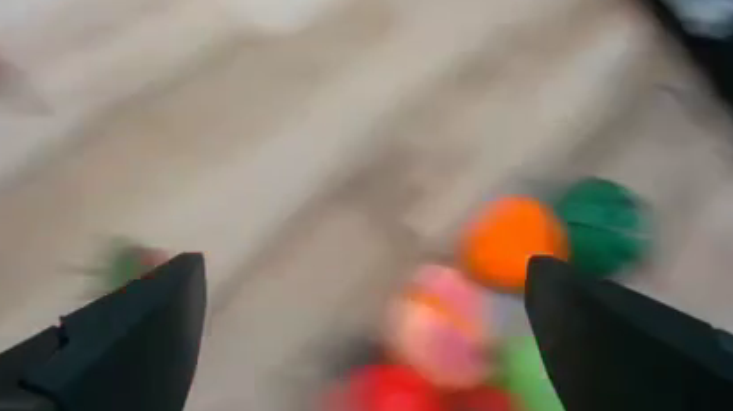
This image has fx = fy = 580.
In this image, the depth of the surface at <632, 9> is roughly 49.4 cm.
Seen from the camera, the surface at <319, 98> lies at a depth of 33.2 cm.
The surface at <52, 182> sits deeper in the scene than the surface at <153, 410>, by 17.3 cm.
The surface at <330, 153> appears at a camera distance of 32.5 cm.
